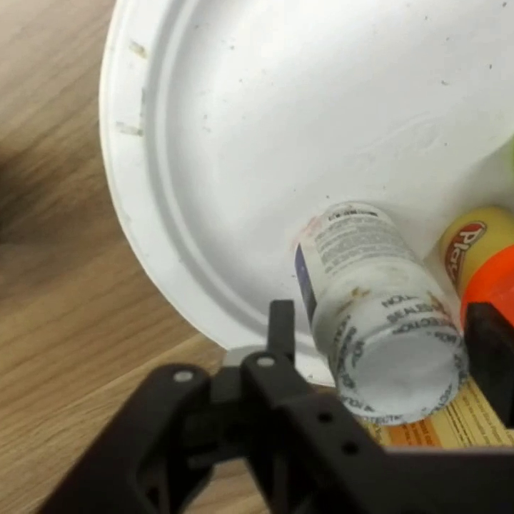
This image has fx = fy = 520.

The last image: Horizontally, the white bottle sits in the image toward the right.
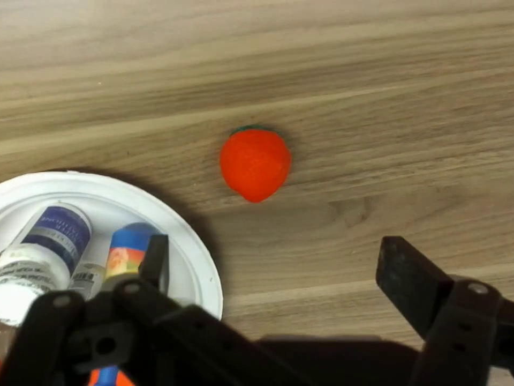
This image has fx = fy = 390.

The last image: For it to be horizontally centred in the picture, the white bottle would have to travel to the right.
